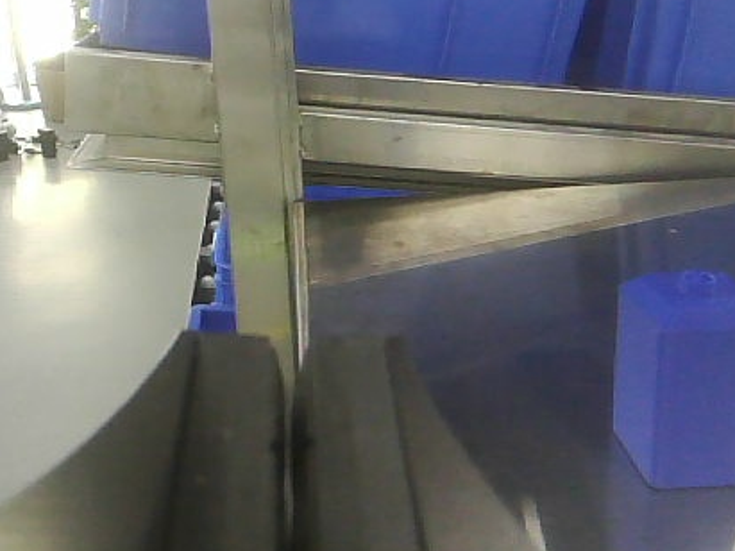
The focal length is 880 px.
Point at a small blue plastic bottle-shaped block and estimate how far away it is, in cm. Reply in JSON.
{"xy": [700, 344], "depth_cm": 31.8}
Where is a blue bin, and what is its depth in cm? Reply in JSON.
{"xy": [723, 9], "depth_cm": 75.3}
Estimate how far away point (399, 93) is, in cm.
74.2
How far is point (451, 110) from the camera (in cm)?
74.9
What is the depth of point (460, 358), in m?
0.447
